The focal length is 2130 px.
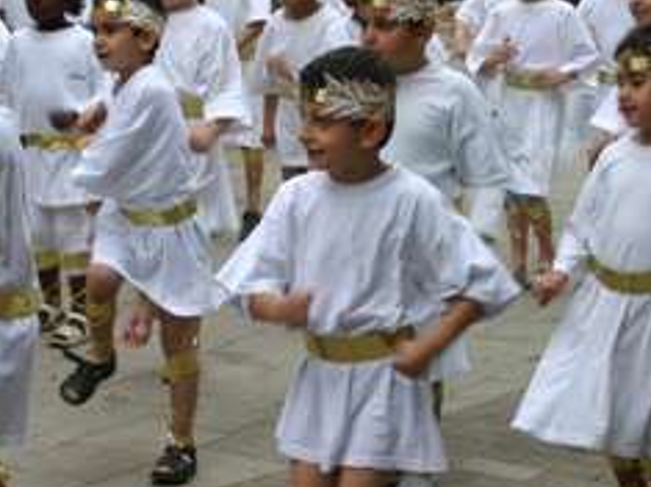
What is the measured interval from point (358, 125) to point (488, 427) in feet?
10.0

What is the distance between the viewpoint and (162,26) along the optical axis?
8.38 m

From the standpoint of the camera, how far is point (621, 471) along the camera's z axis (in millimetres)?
7017

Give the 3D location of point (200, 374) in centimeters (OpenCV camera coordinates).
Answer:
(-52, 55, 890)

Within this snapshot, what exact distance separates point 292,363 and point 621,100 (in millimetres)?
3271

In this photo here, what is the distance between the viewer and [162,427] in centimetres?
878

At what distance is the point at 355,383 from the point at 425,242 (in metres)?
0.44

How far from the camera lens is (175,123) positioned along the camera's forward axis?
27.4ft

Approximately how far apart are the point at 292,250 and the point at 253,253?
0.11m

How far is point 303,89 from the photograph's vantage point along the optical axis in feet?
19.6

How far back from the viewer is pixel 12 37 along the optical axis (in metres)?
10.1

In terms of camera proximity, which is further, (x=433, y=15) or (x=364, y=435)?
(x=433, y=15)

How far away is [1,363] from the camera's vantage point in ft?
20.6

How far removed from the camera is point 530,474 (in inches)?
317

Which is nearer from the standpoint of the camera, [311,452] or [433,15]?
[311,452]

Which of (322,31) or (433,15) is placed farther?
(322,31)

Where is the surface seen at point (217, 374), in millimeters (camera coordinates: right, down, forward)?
(-491, 598, 9669)

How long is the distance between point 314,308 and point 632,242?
4.51 ft

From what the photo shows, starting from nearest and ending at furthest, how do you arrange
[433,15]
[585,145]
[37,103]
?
[433,15], [37,103], [585,145]

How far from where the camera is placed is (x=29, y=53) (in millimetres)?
9855

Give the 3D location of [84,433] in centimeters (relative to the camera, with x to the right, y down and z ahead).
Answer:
(-99, 78, 873)

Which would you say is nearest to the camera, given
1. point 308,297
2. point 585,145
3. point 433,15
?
point 308,297

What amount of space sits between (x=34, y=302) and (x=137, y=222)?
1893 mm
